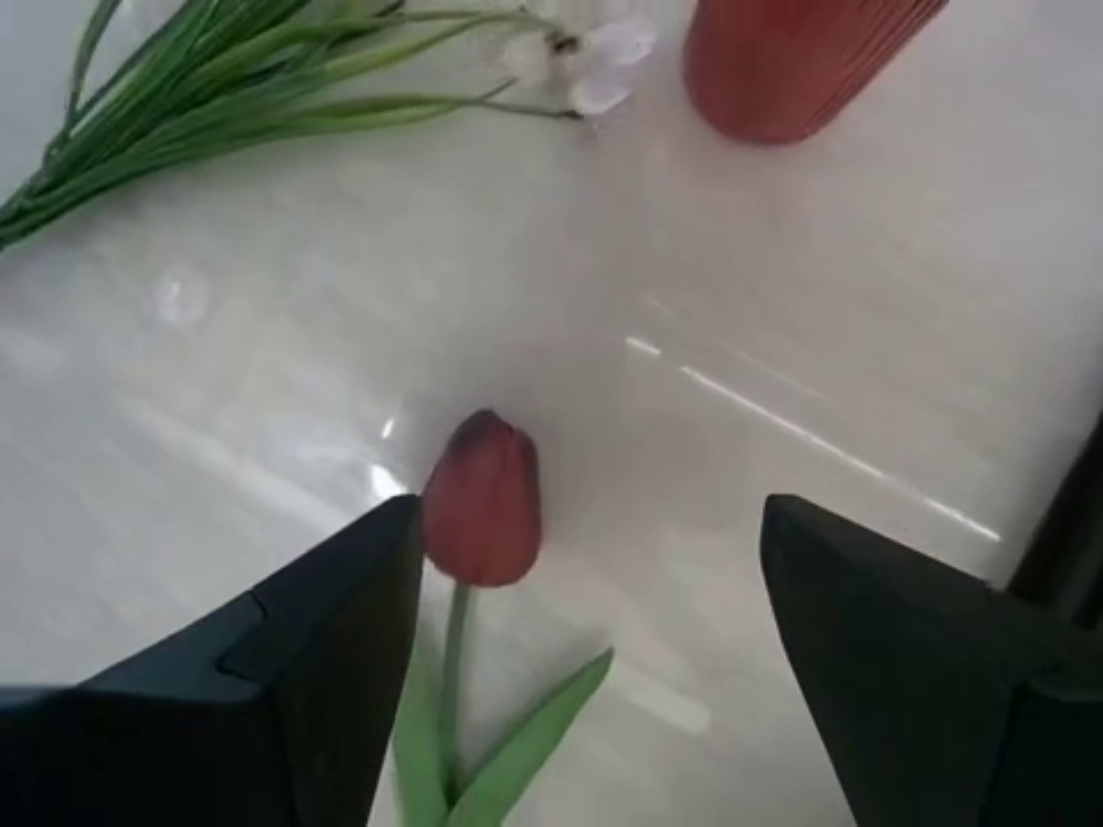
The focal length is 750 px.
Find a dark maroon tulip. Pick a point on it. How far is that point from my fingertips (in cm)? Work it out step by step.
Where the fingertips would meet: at (615, 535), depth ≈ 10.9 cm
Dark maroon tulip: at (481, 499), depth ≈ 19.7 cm
Forward = object depth - fingertip depth = 19.7 - 10.9 = 8.8 cm
Right of the fingertips ≈ -2.7 cm
Down from the fingertips ≈ 0.6 cm
Distance = √(forward² + right² + down²) = √(8.8² + (-2.7)² + 0.6²) = 9.2 cm
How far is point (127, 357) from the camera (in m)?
0.228
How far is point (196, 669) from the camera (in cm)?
6.0
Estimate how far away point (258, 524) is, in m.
0.227
